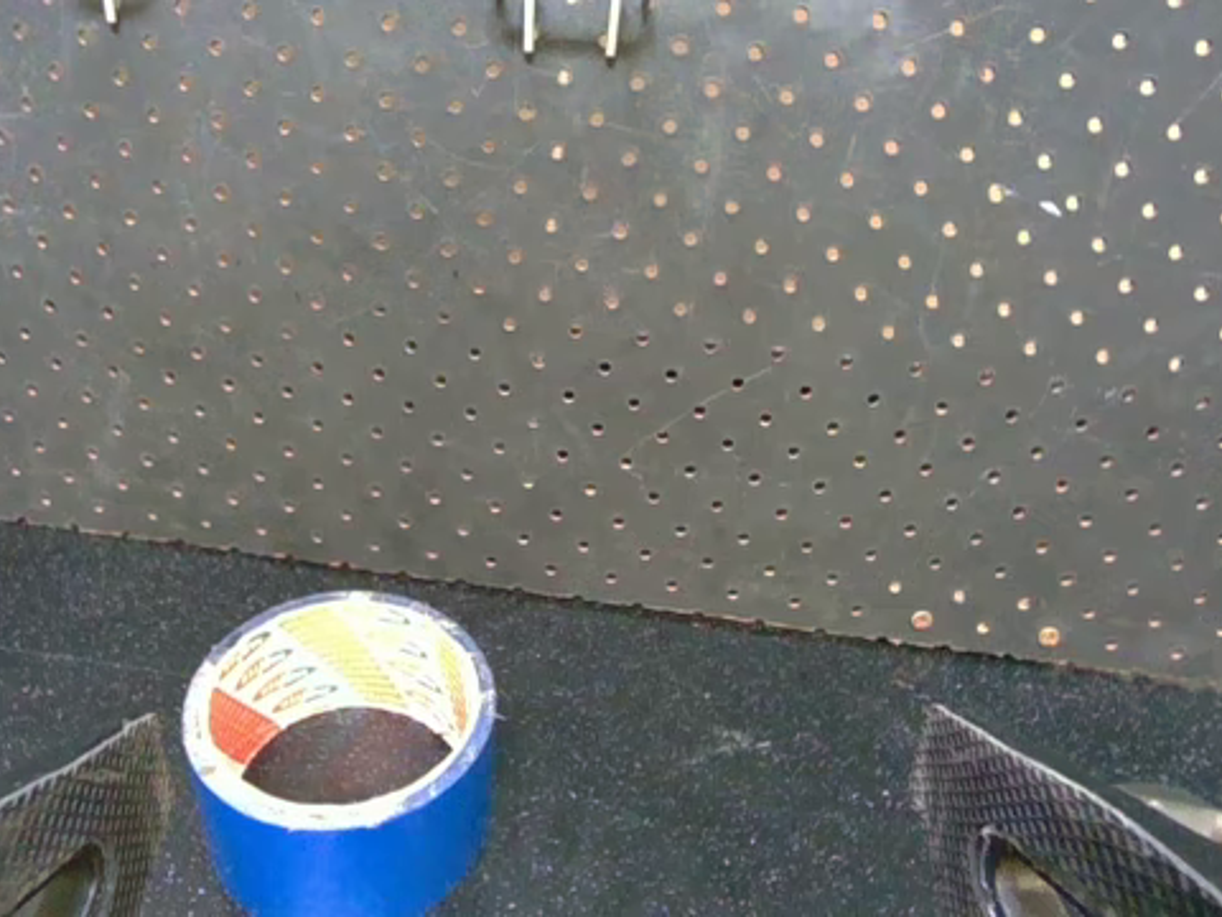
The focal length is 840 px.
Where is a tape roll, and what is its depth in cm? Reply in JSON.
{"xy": [347, 653], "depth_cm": 29.3}
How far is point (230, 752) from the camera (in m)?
0.260
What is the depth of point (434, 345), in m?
0.330
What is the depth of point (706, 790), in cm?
28.2
